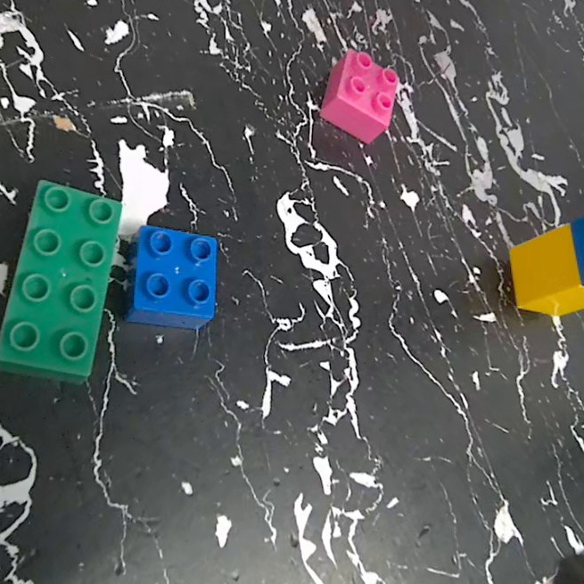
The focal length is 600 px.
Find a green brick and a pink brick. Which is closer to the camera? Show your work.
Green brick: at (55, 305), depth ≈ 20.6 cm
Pink brick: at (358, 104), depth ≈ 29.7 cm
Depths: 20.6 < 29.7
Answer: green brick
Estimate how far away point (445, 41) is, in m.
0.371
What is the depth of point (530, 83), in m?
0.394
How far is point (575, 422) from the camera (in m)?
0.319
